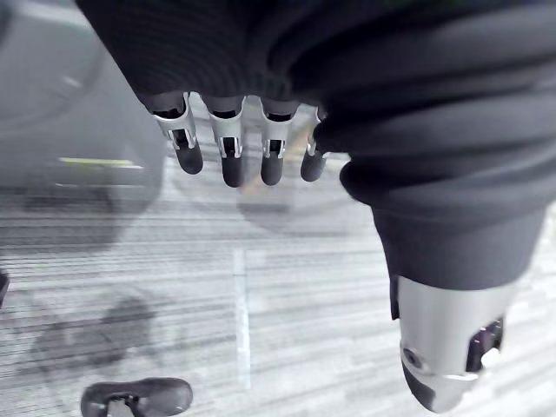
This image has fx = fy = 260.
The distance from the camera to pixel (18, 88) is 241 millimetres.
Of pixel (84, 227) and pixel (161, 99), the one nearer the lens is pixel (161, 99).
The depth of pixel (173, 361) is 536 millimetres.
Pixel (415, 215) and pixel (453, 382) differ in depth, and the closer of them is pixel (415, 215).
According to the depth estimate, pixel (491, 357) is 124 millimetres from the camera.
